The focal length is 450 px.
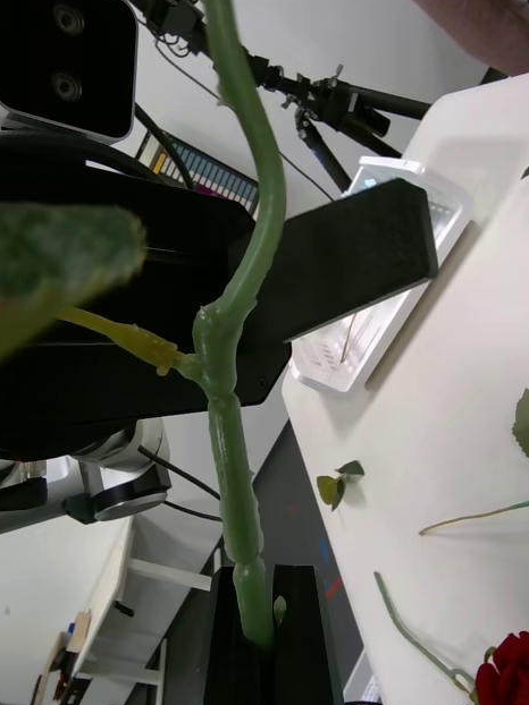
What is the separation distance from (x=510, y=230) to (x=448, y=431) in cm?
26.9

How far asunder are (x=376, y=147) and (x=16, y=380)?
137.4 centimetres

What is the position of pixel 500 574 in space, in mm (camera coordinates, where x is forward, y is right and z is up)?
(409, 218, -206)

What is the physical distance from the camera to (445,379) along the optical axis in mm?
578

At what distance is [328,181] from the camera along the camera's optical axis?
2.276 meters

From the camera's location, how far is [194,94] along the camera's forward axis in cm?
207.8

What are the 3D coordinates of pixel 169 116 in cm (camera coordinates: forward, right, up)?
(209.9, -44.7, 111.8)

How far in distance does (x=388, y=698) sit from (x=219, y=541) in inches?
120.12

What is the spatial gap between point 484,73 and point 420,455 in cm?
247.5

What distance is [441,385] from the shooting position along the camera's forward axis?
22.94 inches

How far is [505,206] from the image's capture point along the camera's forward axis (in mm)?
594

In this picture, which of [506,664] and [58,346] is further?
[506,664]

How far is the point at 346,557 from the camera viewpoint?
62.9 centimetres

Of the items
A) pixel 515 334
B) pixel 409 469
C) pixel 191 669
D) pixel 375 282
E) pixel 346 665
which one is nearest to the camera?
pixel 375 282

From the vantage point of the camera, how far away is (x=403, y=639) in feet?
1.581

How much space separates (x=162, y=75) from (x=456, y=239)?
1.931 metres

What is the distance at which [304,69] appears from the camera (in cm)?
212.4

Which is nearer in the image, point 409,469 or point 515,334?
point 515,334

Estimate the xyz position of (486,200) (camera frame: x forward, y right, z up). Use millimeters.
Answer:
(638, 316, 218)

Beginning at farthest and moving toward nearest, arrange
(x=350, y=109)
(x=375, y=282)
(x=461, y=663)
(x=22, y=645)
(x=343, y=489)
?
(x=22, y=645)
(x=350, y=109)
(x=343, y=489)
(x=461, y=663)
(x=375, y=282)

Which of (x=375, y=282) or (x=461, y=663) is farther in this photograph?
(x=461, y=663)

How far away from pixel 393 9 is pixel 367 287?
8.566 ft

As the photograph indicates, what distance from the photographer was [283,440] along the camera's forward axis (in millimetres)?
3006
